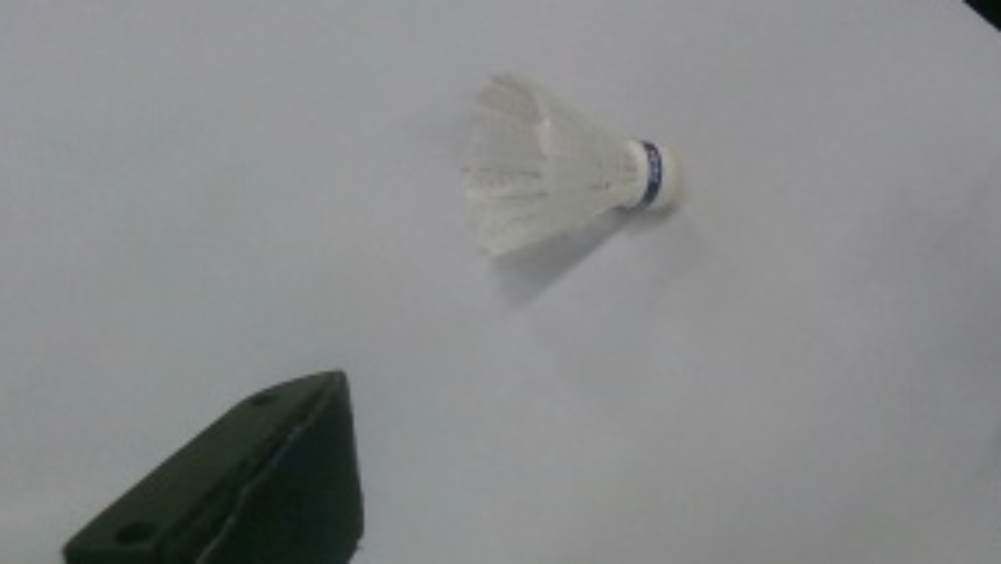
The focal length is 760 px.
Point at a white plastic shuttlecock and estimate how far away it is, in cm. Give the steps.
Location: (554, 173)
Opposite edges: (547, 91), (584, 223)
Apparent size = √((584 - 547)² + (223 - 91)²) = 137 px
Real size ≈ 4.7 cm
Distance from the camera = focal length · real size / apparent size = 760 · 4.7 / 137 = 26.1 cm
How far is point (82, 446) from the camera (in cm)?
21.8
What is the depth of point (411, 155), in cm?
28.8
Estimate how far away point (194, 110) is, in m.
0.271
